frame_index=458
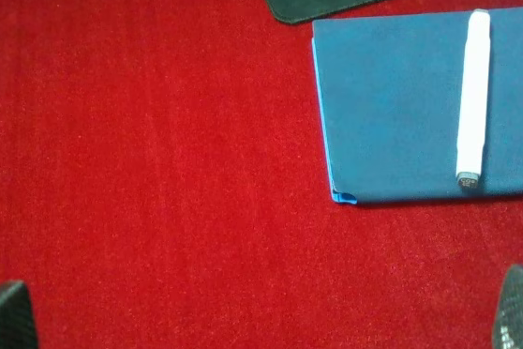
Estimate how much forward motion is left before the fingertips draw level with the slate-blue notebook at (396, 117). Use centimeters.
28.2 cm
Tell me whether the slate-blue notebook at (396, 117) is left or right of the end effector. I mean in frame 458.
right
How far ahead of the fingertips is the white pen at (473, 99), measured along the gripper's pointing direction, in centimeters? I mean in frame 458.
28.4 cm
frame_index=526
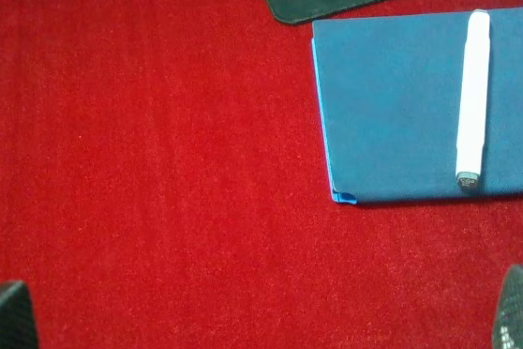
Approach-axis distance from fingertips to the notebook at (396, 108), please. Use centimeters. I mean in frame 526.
28.9 cm
